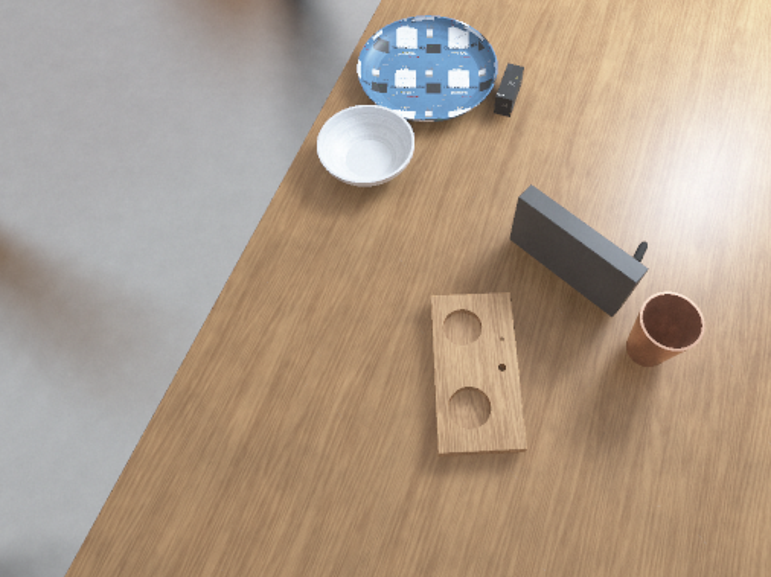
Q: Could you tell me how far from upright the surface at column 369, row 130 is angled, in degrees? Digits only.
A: 57
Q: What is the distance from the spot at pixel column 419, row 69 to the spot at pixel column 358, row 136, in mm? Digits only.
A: 162
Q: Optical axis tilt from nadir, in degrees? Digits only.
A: 26
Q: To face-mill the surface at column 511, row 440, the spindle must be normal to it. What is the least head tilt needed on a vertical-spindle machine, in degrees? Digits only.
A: 1
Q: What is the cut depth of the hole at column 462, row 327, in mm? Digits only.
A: 12
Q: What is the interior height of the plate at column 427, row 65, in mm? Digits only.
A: 20
